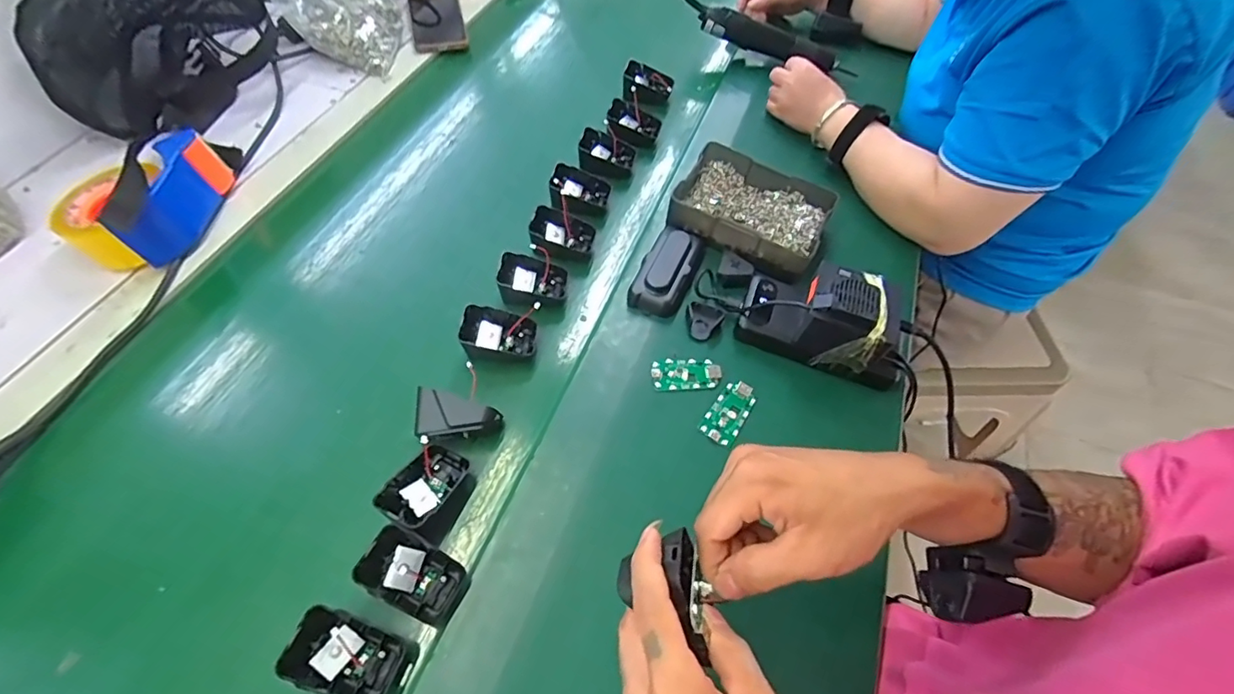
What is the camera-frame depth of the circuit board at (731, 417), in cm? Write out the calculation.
Opposite edges: (745, 383), (711, 440)
True size across the view ~ 6.0 cm
Size in the image = sqrt((745 - 711)**2 + (440 - 383)**2) = 66 px
Focal length ~ 540 px
Distance from the camera = focal length * true size / size in the image = 540 * 6.0 / 66 = 49.1 cm
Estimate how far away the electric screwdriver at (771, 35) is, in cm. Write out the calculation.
Opposite edges: (697, 12), (857, 74)
True size across the view ~ 24.7 cm
Size in the image = sqrt((857 - 697)**2 + (74 - 12)**2) = 172 px
Distance from the camera = focal length * true size / size in the image = 540 * 24.7 / 172 = 77.5 cm
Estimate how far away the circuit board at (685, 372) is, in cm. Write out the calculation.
Opposite edges: (650, 374), (722, 374)
True size across the view ~ 6.7 cm
Size in the image = 722 - 650 = 72 px
Distance from the camera = focal length * true size / size in the image = 540 * 6.7 / 72 = 50.2 cm
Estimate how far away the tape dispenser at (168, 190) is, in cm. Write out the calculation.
Opposite edges: (81, 251), (226, 161)
True size across the view ~ 17.5 cm
Size in the image = sqrt((226 - 81)**2 + (251 - 161)**2) = 171 px
Distance from the camera = focal length * true size / size in the image = 540 * 17.5 / 171 = 55.3 cm
